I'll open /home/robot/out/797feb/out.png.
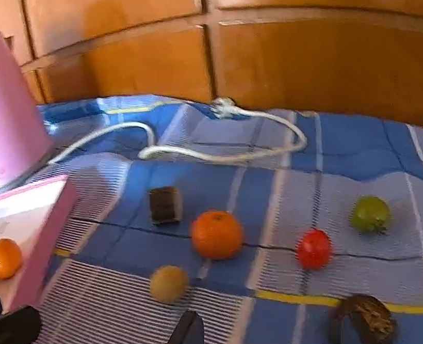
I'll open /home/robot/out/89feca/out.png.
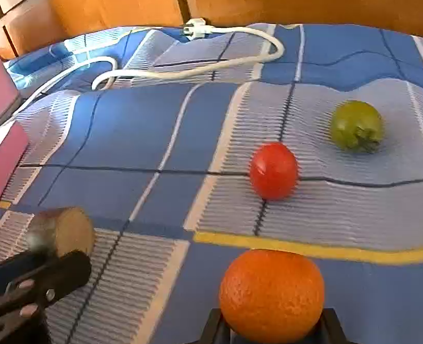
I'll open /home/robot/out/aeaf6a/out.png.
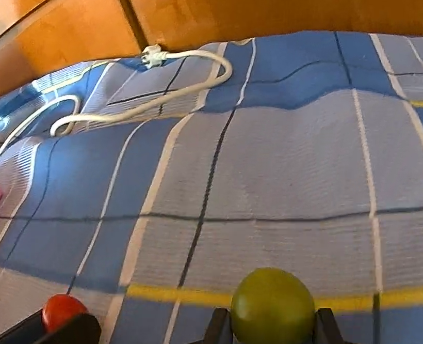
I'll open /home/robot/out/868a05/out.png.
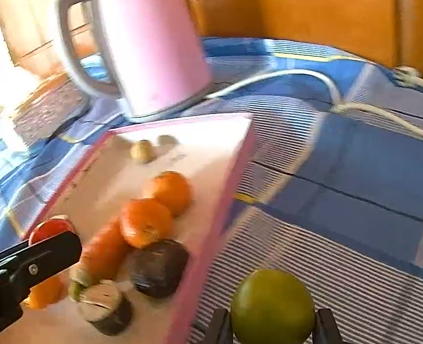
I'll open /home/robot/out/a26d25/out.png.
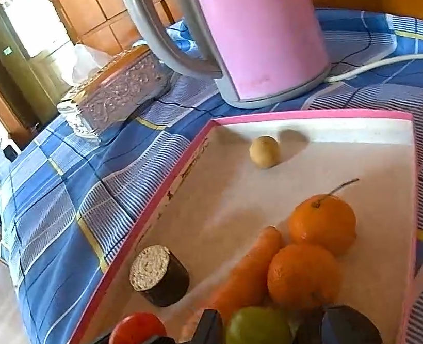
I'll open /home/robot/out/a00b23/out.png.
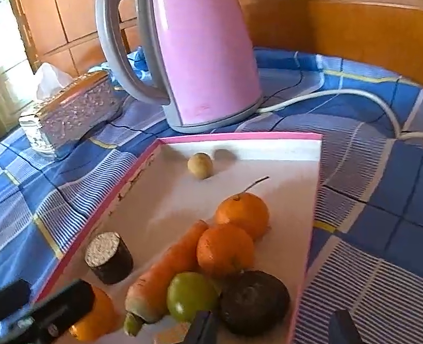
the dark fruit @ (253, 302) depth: 16.5 cm.
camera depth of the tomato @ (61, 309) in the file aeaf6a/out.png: 13.4 cm.
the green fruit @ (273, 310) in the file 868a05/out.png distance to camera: 9.8 cm.
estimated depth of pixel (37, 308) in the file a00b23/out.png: 11.5 cm.
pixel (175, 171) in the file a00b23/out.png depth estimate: 34.3 cm.
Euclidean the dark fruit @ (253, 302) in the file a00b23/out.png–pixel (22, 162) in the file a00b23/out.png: 59.6 cm.
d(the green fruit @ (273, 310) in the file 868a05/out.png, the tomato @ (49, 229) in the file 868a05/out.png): 13.4 cm.
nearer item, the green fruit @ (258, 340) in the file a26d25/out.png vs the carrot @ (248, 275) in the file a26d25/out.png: The green fruit.
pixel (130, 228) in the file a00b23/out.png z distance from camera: 28.1 cm.
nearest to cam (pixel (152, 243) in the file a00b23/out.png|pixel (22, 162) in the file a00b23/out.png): Pixel (152, 243) in the file a00b23/out.png.
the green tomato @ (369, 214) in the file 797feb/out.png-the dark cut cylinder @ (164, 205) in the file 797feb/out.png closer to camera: The green tomato.
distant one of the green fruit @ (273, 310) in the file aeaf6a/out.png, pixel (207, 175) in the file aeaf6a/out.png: Pixel (207, 175) in the file aeaf6a/out.png.
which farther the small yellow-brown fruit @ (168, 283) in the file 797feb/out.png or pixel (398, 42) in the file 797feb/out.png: Pixel (398, 42) in the file 797feb/out.png.
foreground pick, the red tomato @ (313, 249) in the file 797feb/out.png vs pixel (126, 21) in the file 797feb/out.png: The red tomato @ (313, 249) in the file 797feb/out.png.
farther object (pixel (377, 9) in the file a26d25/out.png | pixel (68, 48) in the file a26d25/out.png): Pixel (68, 48) in the file a26d25/out.png.
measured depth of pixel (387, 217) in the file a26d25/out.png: 17.5 cm.
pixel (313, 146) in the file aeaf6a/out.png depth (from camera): 18.2 cm.
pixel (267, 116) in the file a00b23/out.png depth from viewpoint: 39.6 cm.
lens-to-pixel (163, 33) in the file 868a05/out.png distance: 37.9 cm.
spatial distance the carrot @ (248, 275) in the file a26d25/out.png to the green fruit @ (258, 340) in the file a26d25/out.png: 4.4 cm.
